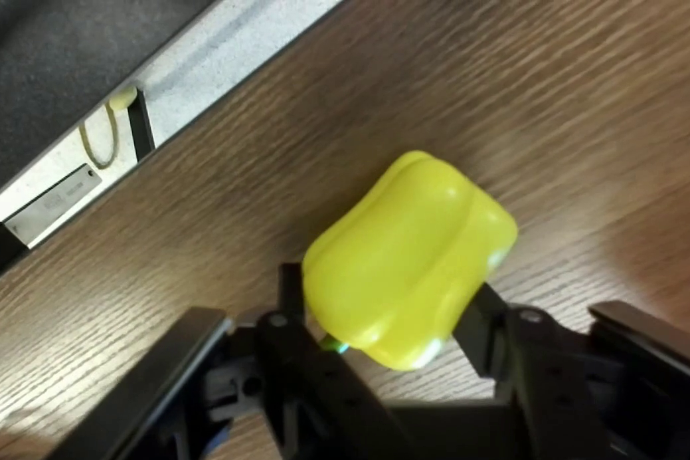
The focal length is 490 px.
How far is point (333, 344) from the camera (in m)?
0.153
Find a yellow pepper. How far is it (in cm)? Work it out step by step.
Pixel: (407, 262)
Edges: (338, 219), (464, 309)
Size in the image = √((464 − 338)² + (309 − 219)²) = 155 px
Physical size ≈ 4.6 cm
Distance = focal length × physical size / size in the image = 490 × 4.6 / 155 = 14.5 cm
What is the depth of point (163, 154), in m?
0.161
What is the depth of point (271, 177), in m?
0.162
